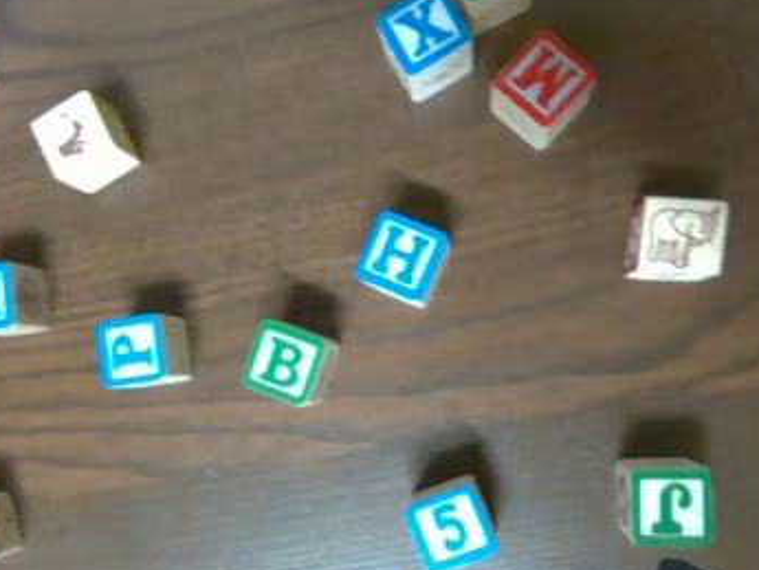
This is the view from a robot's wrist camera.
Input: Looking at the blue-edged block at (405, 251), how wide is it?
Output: 3.2 cm
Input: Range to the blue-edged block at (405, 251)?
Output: 29.3 cm
